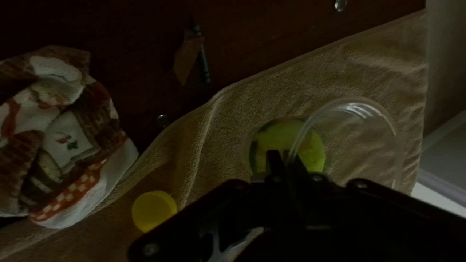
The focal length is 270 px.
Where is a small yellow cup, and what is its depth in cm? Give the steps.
Pixel: (153, 211)
Edge pixels: (133, 221), (171, 195)
Size in the image = sqrt((171 - 133)**2 + (221 - 195)**2) = 46 px
True size ~ 6.0 cm
Distance from the camera = focal length * true size / size in the image = 270 * 6.0 / 46 = 35.2 cm
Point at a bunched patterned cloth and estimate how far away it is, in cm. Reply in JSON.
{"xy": [65, 138], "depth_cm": 26.5}
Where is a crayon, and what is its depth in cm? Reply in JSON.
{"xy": [204, 58], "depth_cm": 35.2}
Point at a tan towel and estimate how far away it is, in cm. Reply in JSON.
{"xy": [254, 98], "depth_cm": 41.1}
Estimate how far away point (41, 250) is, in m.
0.355
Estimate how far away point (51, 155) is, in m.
0.246
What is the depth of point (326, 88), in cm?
46.3
